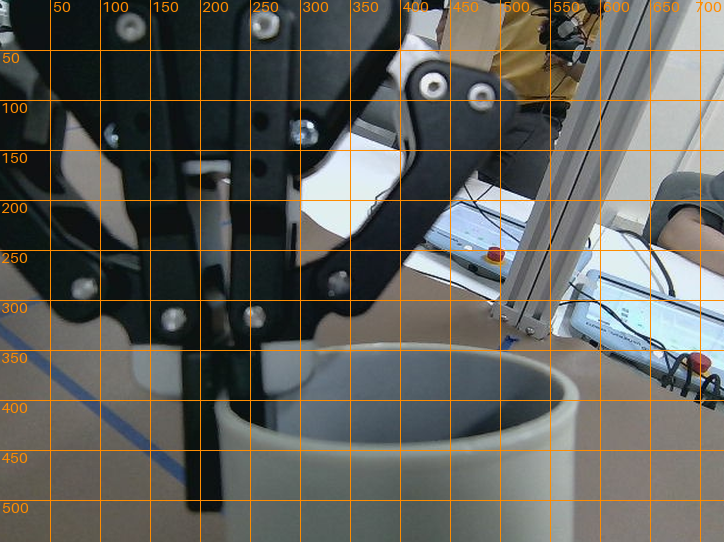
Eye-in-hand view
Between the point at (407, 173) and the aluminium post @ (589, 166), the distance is 47.4 centimeters.
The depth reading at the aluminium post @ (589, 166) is 52.7 centimeters.
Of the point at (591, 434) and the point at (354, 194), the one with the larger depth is the point at (354, 194).
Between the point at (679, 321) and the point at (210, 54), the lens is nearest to the point at (210, 54).
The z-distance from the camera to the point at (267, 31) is 10.2 centimeters.
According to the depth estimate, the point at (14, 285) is 55.3 centimeters from the camera.
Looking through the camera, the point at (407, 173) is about 11.0 centimeters away.
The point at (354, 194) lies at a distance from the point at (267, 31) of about 105.3 centimeters.
